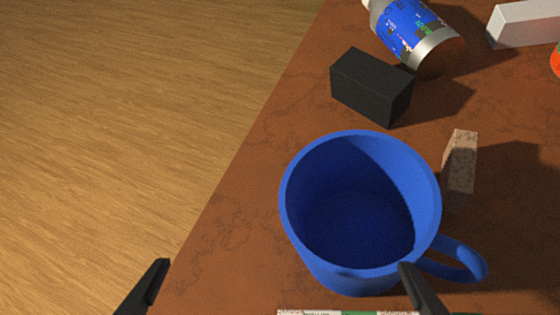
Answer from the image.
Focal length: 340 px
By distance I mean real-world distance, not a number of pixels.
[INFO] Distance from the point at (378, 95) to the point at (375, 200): 3.7 inches
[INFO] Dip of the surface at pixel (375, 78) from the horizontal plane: 0 degrees
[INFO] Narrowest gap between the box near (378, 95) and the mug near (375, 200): 2.6 inches
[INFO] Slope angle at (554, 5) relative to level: 0 degrees
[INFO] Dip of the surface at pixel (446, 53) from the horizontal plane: 90 degrees
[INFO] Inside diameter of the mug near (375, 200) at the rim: 3.5 inches
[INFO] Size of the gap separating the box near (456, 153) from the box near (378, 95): 2.1 inches
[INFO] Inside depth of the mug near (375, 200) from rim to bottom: 3.4 inches
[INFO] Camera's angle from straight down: 32 degrees
